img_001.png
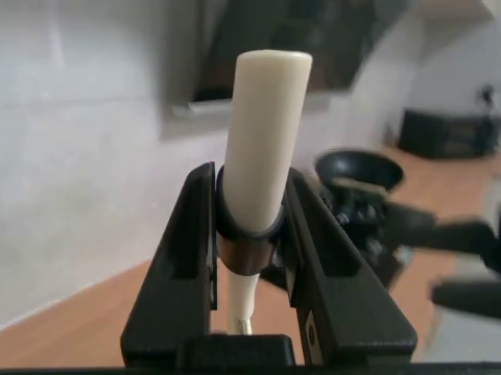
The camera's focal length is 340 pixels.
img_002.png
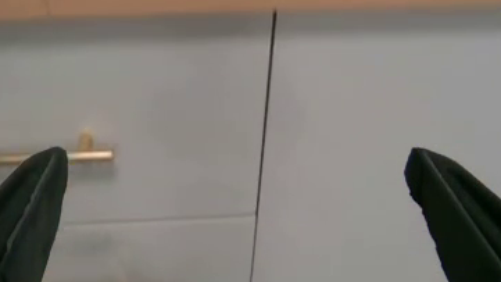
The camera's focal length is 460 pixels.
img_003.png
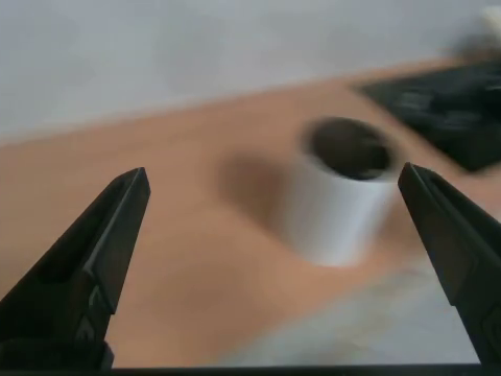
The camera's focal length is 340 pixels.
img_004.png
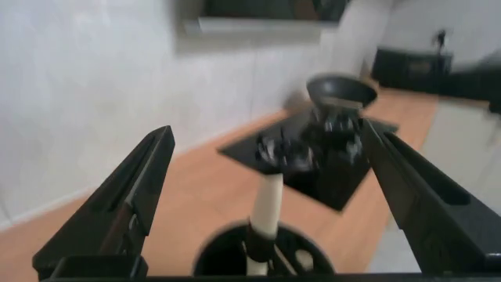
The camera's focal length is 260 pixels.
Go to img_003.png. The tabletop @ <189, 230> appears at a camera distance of 604 millimeters.
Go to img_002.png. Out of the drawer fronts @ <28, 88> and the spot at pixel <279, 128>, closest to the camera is the drawer fronts @ <28, 88>.
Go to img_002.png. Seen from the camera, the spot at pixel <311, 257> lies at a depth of 549 millimeters.
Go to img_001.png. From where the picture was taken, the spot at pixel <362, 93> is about 1576 millimeters away.
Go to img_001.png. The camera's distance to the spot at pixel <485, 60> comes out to 1964 millimeters.
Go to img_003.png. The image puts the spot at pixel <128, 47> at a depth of 727 millimeters.
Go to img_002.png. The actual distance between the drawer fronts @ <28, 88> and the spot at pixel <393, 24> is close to 281 millimeters.
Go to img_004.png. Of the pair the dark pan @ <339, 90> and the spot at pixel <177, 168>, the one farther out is the dark pan @ <339, 90>.
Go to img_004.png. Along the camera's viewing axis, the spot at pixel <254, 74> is 1029 millimeters out.
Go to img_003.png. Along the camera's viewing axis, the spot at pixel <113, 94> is 788 millimeters out.
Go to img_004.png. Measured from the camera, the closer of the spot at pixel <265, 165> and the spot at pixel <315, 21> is the spot at pixel <265, 165>.
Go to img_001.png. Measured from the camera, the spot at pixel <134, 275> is 783 millimeters away.
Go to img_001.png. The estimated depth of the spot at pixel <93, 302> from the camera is 671 millimeters.
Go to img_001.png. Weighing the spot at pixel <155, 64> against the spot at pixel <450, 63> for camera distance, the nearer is the spot at pixel <155, 64>.
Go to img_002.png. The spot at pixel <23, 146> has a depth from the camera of 372 millimeters.
